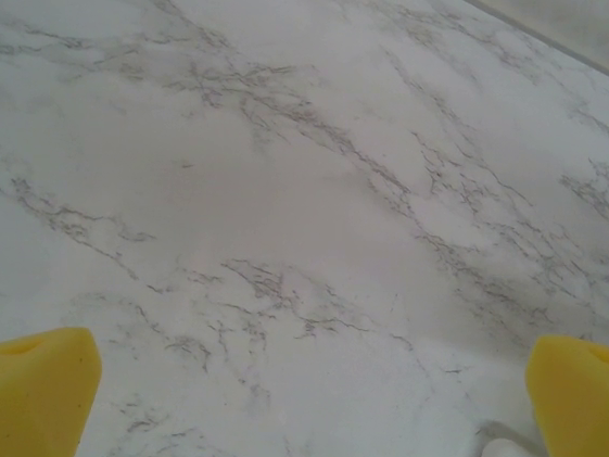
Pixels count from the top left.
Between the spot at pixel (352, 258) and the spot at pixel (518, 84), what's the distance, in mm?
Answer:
Around 267 millimeters.
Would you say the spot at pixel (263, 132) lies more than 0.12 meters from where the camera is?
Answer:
Yes.
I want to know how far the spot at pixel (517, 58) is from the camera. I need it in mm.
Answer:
Around 417 millimeters.
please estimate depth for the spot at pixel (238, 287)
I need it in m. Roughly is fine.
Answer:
Around 0.25 meters.
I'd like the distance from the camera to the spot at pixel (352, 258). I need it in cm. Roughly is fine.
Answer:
Around 28 centimeters.
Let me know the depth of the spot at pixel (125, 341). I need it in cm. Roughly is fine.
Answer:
Around 22 centimeters.
